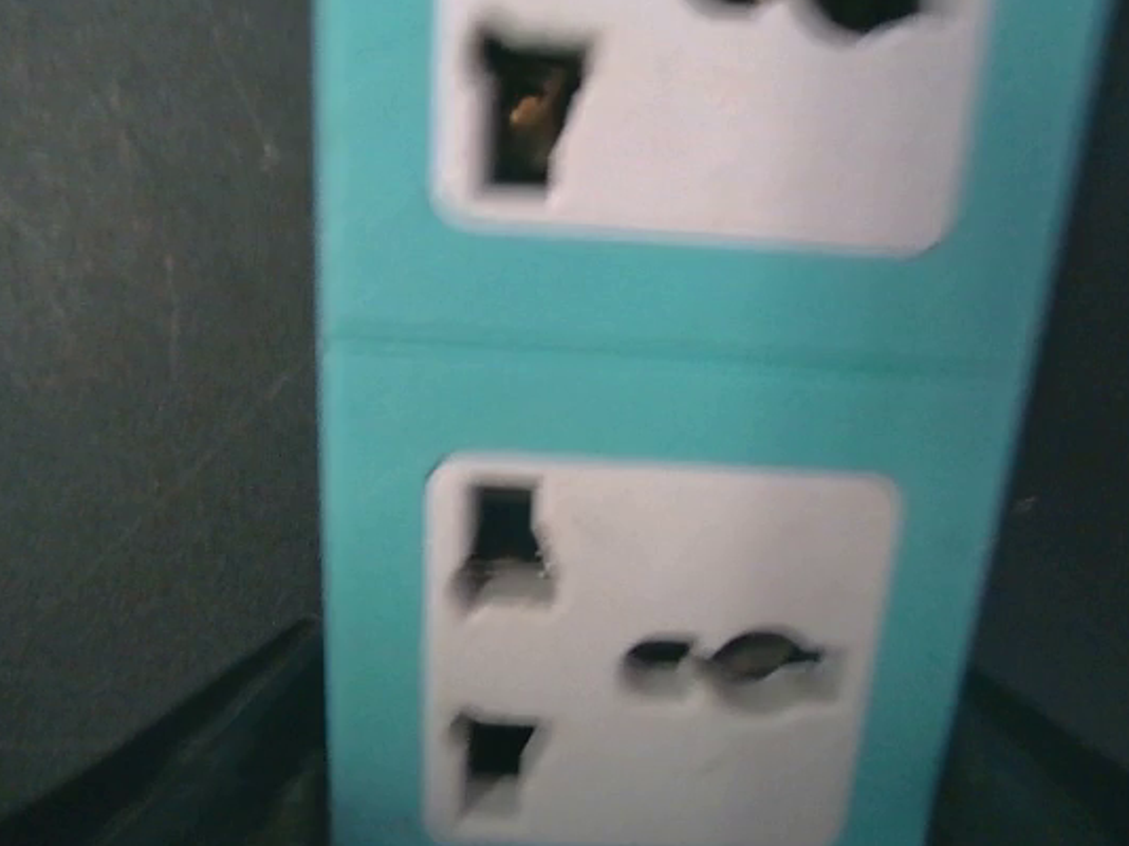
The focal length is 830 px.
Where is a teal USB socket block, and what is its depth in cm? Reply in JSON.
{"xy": [700, 144], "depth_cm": 5.2}
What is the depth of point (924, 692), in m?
0.065
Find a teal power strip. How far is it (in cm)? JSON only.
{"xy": [540, 347], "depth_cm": 5.6}
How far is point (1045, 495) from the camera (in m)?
0.092
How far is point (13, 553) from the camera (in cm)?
9.1
